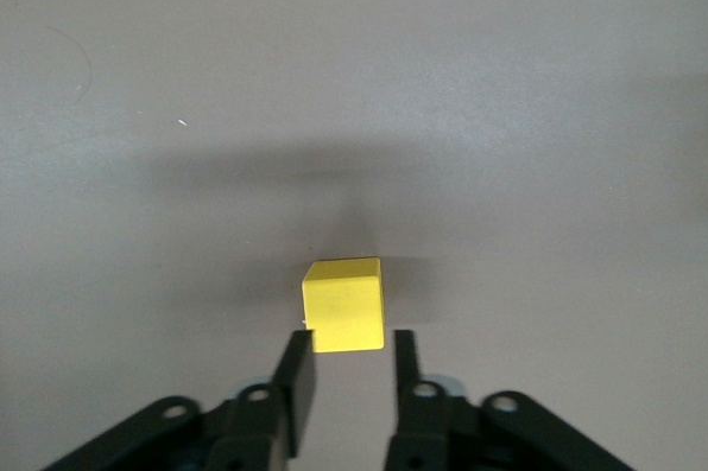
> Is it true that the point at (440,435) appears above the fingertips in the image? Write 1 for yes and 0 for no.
0
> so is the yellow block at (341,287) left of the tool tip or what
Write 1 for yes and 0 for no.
1
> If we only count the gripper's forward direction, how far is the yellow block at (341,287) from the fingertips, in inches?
5.0 inches
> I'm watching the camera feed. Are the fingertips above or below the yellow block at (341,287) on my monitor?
below
